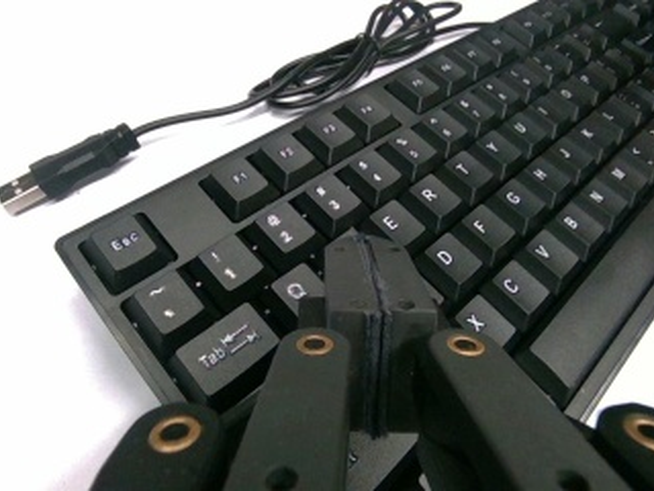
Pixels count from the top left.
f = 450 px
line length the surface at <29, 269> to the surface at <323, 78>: 12.9 centimeters
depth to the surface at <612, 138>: 17.8 centimeters
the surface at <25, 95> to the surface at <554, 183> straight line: 20.3 centimeters
